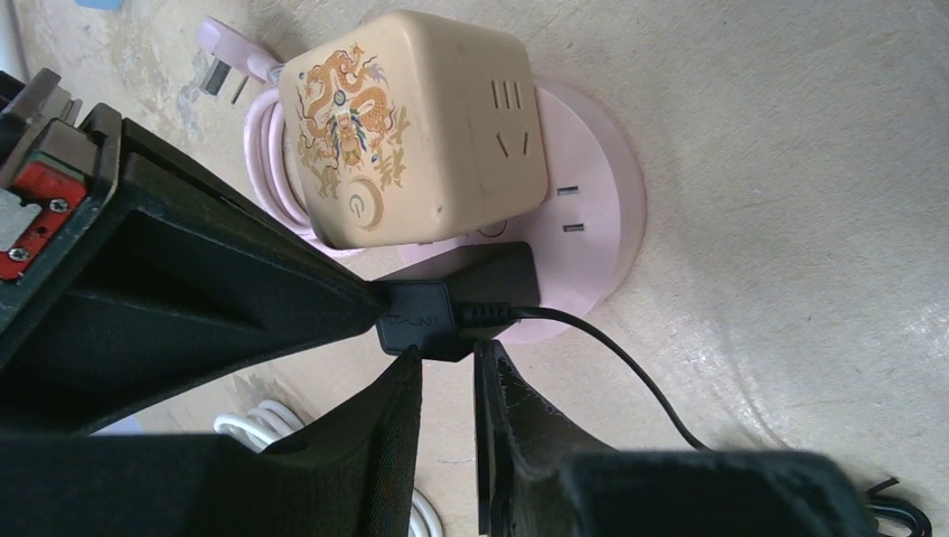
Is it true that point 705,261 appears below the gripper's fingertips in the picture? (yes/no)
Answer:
No.
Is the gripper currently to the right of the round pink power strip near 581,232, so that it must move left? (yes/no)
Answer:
No.
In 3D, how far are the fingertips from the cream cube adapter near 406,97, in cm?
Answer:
About 7 cm.
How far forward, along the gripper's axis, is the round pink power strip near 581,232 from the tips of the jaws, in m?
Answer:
The round pink power strip near 581,232: 0.04 m.
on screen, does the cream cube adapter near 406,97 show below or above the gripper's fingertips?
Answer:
The cream cube adapter near 406,97 appears above the gripper's fingertips in the photo.
